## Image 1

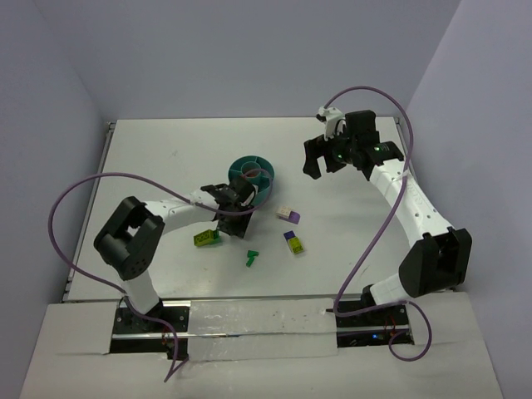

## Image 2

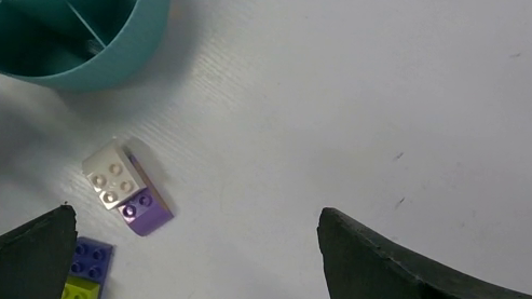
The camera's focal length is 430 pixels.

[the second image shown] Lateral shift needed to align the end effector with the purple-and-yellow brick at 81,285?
0.101 m left

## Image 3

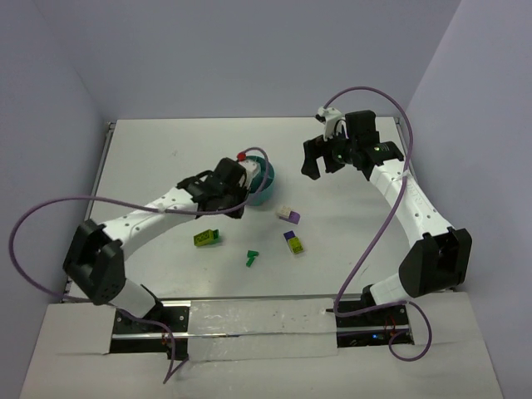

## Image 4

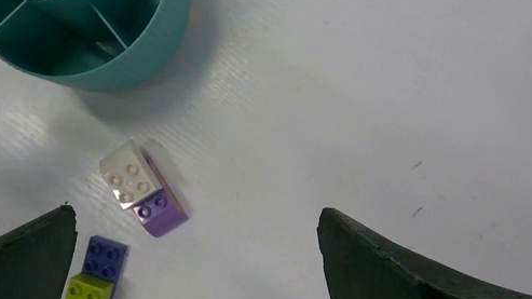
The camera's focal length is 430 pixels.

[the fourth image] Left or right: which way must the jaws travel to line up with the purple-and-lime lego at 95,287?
left

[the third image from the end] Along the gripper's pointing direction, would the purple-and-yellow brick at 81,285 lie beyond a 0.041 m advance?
yes

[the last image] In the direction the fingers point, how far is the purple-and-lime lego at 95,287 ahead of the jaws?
about 0.063 m

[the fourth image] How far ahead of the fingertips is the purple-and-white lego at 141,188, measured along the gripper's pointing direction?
about 0.115 m

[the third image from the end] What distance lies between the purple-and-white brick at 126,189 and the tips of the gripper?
about 0.187 m

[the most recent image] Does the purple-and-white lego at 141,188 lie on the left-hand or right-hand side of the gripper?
left

